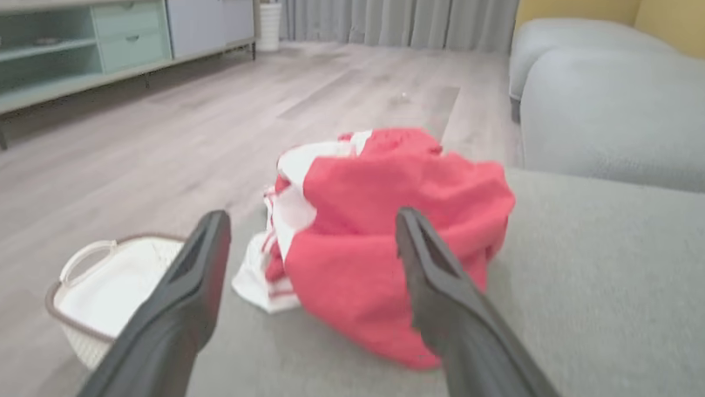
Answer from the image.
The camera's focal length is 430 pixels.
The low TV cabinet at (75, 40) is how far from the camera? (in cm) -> 174.2 cm
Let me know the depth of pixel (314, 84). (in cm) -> 248.6 cm
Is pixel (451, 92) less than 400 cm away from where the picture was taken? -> yes
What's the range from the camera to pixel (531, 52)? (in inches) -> 72.8 in
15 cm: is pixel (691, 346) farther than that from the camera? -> yes
